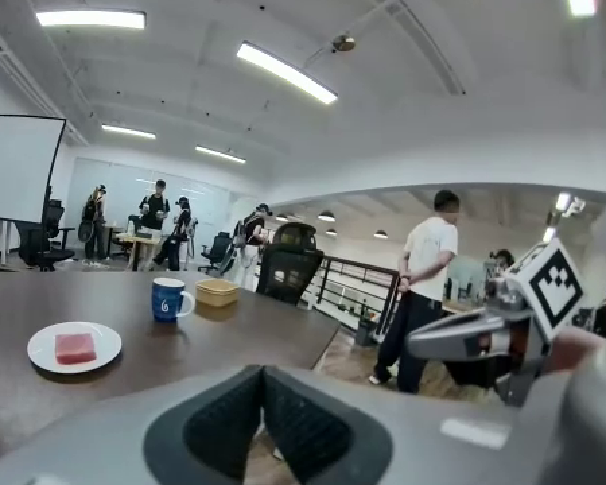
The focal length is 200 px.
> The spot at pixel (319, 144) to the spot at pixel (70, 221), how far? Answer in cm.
about 672.8 centimeters
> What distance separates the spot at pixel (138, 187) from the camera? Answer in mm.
about 4295 millimeters
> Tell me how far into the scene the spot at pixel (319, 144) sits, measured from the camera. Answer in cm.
about 481.0 centimeters
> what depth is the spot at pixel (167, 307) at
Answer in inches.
about 14.5 inches
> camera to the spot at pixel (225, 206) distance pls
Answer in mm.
about 5902 millimeters
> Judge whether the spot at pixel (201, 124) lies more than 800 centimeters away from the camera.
no
